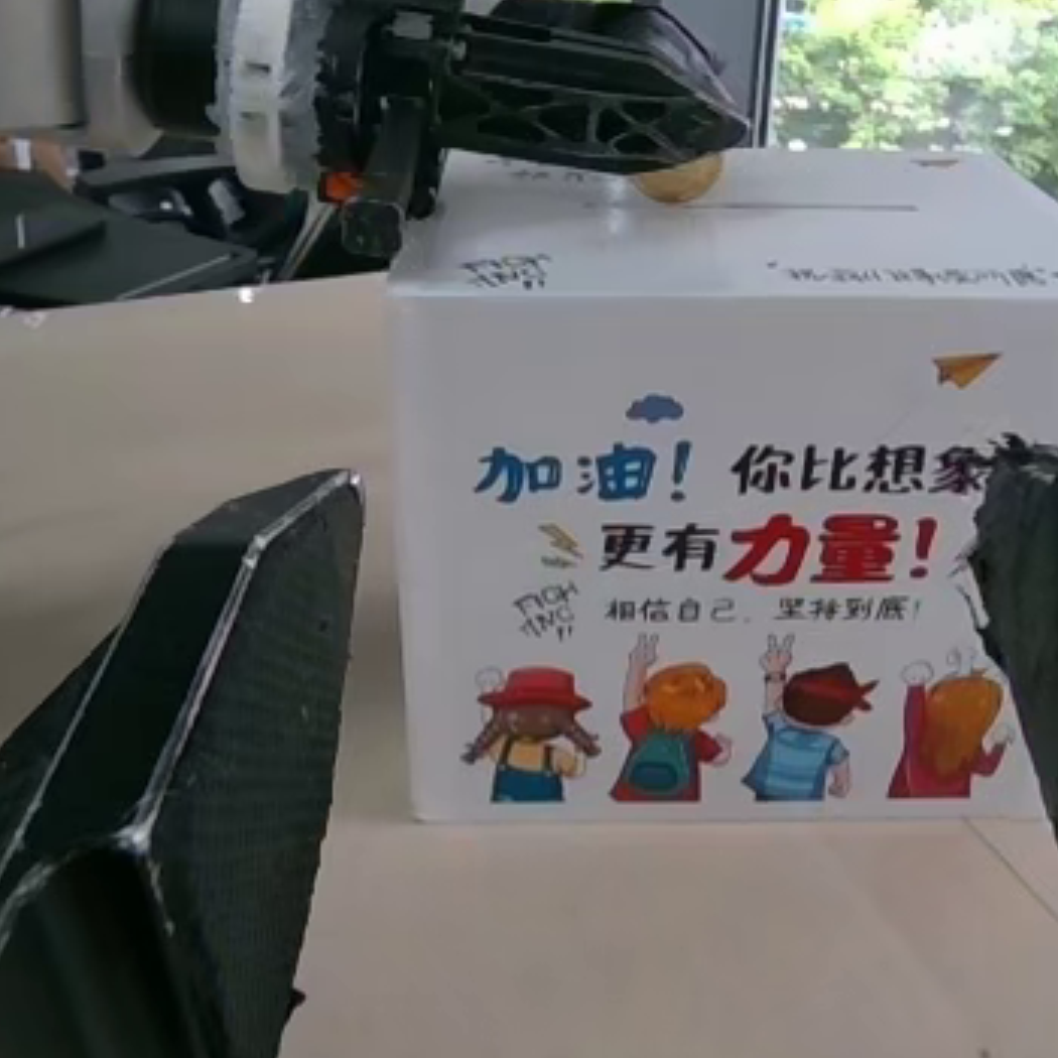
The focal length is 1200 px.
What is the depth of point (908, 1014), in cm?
24.9
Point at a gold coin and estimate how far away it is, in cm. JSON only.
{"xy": [678, 185], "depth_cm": 29.5}
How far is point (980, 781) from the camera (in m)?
0.278
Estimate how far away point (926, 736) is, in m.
0.273
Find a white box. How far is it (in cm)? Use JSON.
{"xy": [690, 427], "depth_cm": 25.0}
